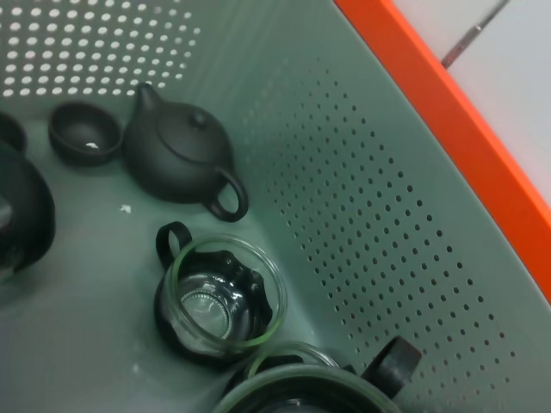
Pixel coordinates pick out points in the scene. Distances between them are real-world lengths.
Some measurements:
Say how far pixel (x=318, y=185) is from pixel (x=164, y=45). A rough figure will do. Answer: 14 cm
Along the viewing direction, how far away is the resting teacup at (x=219, y=297)? A rough figure will do. Answer: 35 cm
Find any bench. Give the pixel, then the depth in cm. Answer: This photo doesn't show any bench.
